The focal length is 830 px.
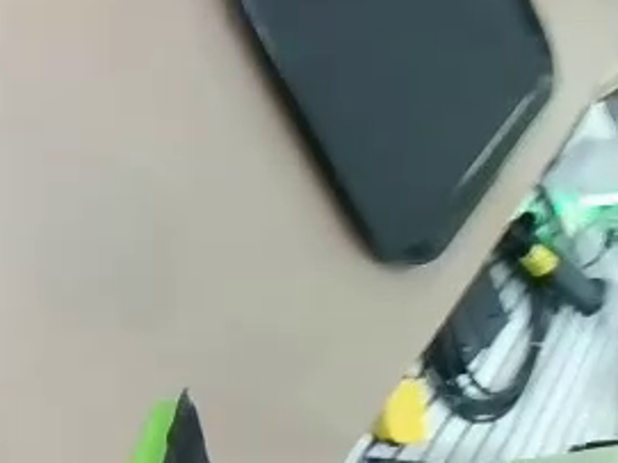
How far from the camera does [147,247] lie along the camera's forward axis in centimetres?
41.5

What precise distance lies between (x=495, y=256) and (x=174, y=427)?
2.571ft

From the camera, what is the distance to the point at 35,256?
36.9cm

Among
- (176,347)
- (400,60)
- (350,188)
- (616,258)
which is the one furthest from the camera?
(616,258)

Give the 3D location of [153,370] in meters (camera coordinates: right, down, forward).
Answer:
(-0.078, 0.069, 0.405)

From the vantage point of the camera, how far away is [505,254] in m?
0.891

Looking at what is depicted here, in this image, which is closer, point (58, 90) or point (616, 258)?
point (58, 90)

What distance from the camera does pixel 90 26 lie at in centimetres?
40.6

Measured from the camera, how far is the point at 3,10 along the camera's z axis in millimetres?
371

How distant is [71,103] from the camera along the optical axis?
395mm

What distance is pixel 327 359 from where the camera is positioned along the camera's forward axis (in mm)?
494

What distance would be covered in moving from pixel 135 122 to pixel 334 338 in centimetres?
17.8

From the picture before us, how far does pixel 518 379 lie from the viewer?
2.925 ft

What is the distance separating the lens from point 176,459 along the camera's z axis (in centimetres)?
12.7

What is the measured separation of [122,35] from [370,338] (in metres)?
0.243

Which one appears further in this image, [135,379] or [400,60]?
[400,60]

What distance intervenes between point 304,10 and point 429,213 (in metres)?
0.171

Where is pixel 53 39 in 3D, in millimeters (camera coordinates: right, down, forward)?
(-128, -91, 390)

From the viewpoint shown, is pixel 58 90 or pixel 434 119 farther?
pixel 434 119

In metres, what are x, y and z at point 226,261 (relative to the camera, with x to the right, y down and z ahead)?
(-0.045, 0.017, 0.453)

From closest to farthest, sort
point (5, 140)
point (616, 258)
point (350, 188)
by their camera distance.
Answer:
point (5, 140)
point (350, 188)
point (616, 258)

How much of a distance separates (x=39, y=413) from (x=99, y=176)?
0.118 m

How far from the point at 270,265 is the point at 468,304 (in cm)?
39.6
